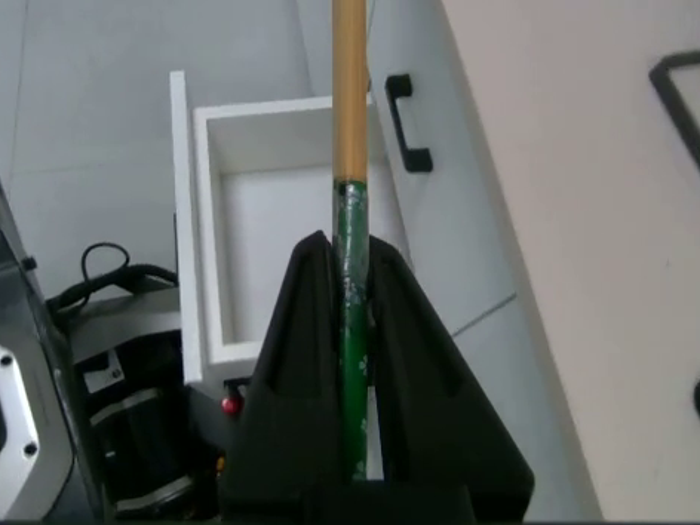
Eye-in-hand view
Looking through the camera, the spot at (565, 389) is about 9.3 inches away.
Of the two, the spot at (135, 444) and the spot at (510, 193), the one nearest the camera is the spot at (510, 193).
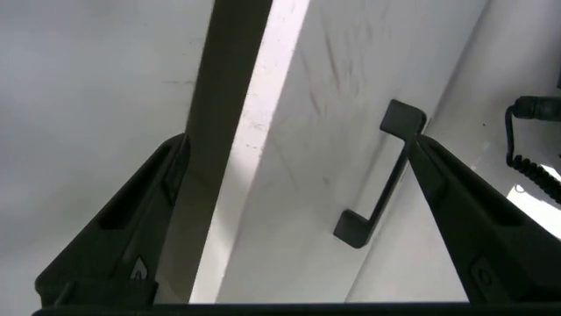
Looking through the camera, the spot at (314, 43) is about 4.3 inches away.
Of the two, the spot at (280, 217) and the spot at (408, 287), the one nearest the camera is the spot at (280, 217).
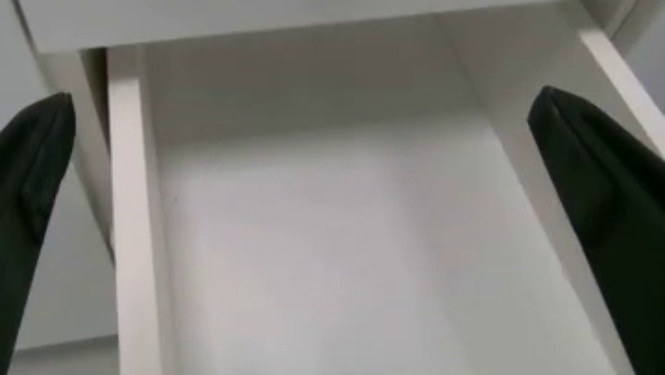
Looking through the camera, the spot at (202, 80) is about 19.9 inches away.
Of the two, the spot at (423, 274) and the spot at (61, 12), the one nearest the camera is the spot at (61, 12).
